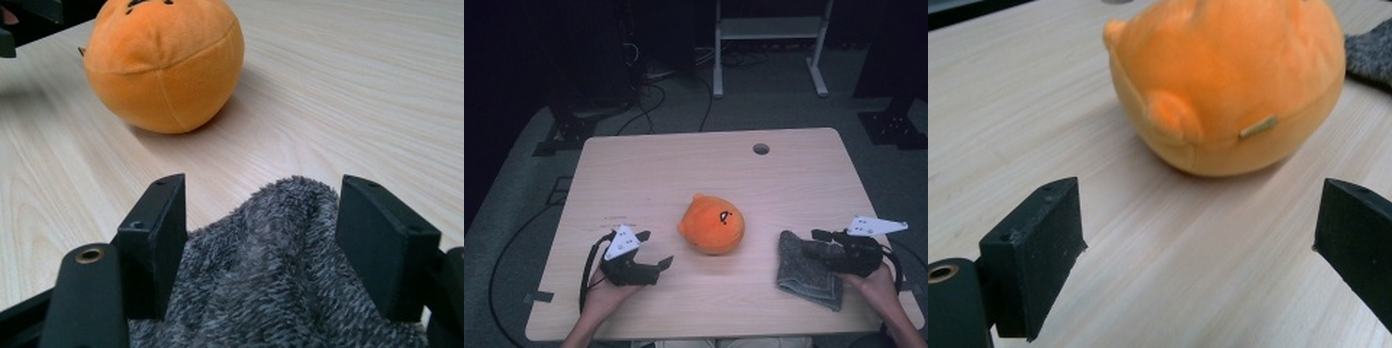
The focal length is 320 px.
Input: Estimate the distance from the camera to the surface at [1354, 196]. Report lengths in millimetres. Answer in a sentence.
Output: The estimated depth of the surface at [1354, 196] from the camera is 80 millimetres.
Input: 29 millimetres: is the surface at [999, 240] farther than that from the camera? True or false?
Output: true
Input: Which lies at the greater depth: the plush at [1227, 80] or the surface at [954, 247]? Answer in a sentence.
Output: Between the surface at [954, 247] and the plush at [1227, 80], the one that lies farther from the camera is the surface at [954, 247].
